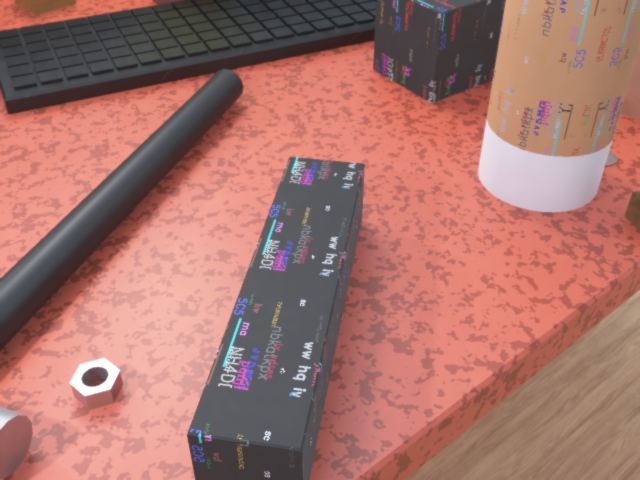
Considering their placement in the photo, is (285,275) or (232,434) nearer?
(232,434)

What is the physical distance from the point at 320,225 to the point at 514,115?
0.14 meters

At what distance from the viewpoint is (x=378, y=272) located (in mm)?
405

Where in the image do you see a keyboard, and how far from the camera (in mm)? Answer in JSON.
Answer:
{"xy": [168, 45], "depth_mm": 594}

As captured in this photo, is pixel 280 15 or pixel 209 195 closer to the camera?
pixel 209 195

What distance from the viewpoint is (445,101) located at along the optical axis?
0.56m

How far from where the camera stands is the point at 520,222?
1.443ft

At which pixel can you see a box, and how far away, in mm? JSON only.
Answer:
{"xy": [282, 331], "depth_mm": 314}

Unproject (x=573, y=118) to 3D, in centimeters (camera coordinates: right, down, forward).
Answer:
(14.1, -6.8, 40.7)

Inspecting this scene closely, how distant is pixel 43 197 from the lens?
459mm

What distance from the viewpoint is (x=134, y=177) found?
0.44 m

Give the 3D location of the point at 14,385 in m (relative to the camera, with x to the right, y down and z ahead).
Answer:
(-0.143, 0.068, 0.343)

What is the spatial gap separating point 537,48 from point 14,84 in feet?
1.23

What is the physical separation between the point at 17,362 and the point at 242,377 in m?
0.13

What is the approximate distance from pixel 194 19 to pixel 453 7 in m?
0.24

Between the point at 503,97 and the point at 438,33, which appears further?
the point at 438,33

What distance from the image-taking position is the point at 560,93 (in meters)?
0.40

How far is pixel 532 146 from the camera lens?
42.4 cm

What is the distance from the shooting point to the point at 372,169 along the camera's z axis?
48.4 centimetres
